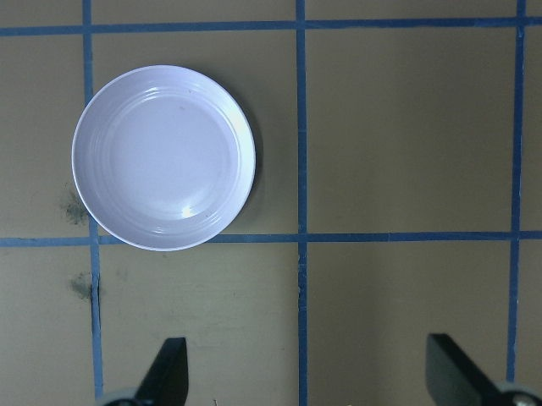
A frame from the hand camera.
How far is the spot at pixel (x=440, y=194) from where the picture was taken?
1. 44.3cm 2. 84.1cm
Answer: 1
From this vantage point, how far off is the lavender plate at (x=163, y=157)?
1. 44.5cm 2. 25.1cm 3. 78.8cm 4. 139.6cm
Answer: 1
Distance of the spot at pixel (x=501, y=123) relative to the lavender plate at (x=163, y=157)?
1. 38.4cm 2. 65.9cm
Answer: 1
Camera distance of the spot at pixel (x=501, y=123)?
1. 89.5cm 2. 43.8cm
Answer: 2
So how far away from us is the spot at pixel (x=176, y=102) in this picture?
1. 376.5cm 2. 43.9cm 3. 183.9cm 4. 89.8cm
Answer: 2
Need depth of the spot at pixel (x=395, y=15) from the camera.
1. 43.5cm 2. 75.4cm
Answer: 1
